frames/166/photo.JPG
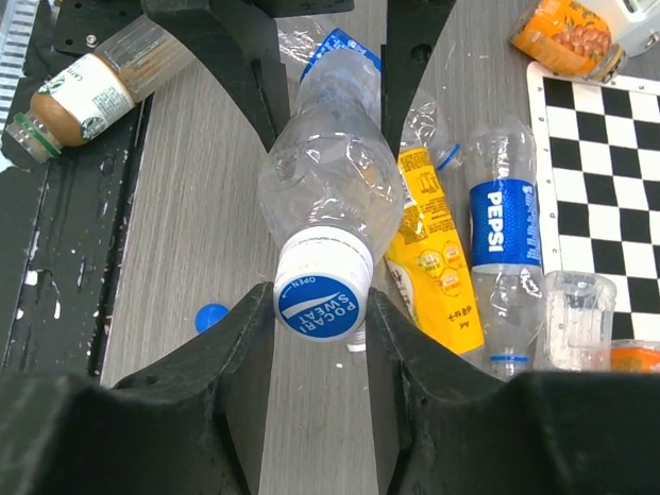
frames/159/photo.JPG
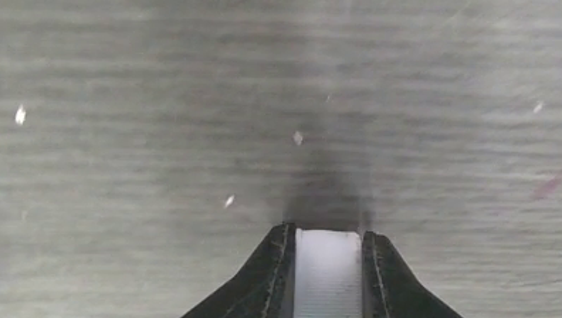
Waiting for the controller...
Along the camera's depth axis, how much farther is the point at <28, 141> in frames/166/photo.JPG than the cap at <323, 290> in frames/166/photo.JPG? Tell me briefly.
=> 21.8 centimetres farther.
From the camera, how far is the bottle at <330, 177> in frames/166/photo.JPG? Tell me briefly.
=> Roughly 17.0 centimetres from the viewpoint.
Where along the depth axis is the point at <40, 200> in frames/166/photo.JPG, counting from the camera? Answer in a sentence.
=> That's 37.9 centimetres.
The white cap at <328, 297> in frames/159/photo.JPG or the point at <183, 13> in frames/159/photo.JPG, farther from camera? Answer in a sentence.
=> The white cap at <328, 297> in frames/159/photo.JPG is the farther one.
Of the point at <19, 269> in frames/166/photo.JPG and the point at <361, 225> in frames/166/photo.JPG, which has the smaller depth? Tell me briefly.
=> The point at <361, 225> in frames/166/photo.JPG, I think.
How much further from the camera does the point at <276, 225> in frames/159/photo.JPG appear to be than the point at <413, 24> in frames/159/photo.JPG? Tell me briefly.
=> Close to 2.3 centimetres.
